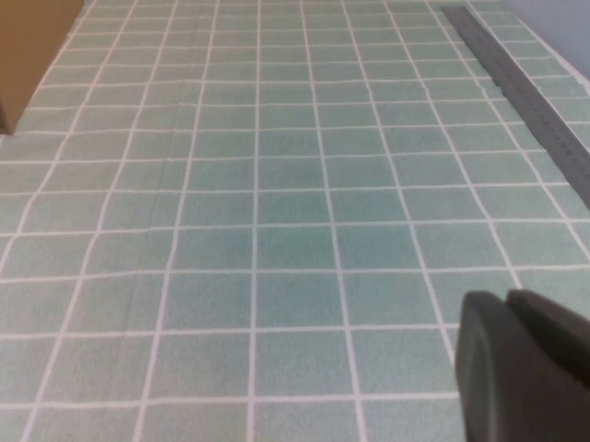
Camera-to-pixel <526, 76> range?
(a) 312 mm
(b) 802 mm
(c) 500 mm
c

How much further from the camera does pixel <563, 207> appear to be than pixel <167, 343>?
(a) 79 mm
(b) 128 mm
a

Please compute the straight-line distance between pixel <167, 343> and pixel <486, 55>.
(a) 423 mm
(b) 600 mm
a

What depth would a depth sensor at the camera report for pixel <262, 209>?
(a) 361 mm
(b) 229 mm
a

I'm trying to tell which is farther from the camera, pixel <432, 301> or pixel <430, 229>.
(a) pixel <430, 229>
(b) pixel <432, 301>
a

